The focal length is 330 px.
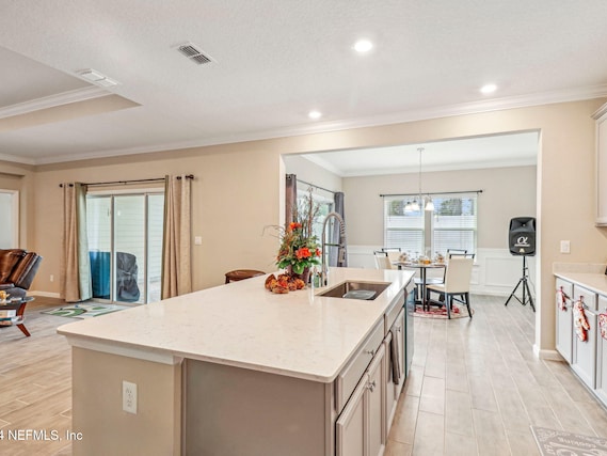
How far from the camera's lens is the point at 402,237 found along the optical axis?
24.6 ft

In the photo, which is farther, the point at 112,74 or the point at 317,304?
the point at 112,74

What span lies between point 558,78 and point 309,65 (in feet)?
7.41

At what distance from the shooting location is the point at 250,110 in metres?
3.80

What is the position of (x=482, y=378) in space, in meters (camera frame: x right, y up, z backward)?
(1.61, -1.35, -2.95)

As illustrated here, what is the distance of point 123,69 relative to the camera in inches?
112

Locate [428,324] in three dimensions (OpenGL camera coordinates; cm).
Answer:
(175, -135, -462)

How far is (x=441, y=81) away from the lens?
9.95ft

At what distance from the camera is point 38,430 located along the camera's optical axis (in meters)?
2.21

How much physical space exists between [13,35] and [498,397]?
4.46 m

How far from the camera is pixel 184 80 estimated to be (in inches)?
120

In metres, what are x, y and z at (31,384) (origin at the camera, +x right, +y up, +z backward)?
(-2.33, -1.34, -2.85)

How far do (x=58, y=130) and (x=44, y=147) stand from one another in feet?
4.66

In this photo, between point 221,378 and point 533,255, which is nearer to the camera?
point 221,378

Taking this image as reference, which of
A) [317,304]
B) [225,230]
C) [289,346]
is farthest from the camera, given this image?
[225,230]

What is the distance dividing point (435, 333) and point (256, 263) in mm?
2545

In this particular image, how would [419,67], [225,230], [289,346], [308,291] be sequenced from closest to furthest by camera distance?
[289,346], [308,291], [419,67], [225,230]

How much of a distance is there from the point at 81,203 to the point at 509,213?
8.16m

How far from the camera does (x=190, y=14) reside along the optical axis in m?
2.11

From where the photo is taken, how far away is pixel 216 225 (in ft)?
16.3

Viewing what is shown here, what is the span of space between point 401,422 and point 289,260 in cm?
137

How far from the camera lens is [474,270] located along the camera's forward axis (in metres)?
6.84

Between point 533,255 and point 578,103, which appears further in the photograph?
point 533,255
